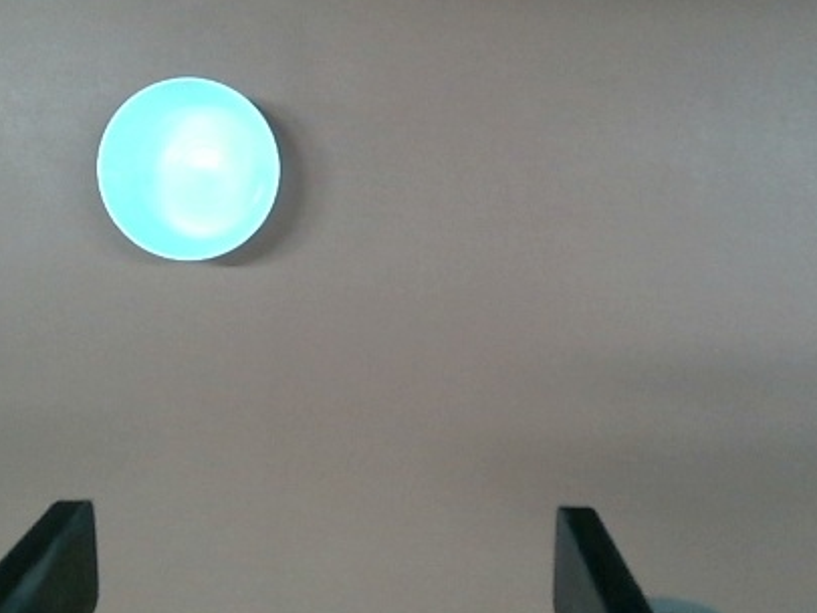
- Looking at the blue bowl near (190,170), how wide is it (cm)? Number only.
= 12.1
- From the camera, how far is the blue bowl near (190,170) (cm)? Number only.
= 54.9
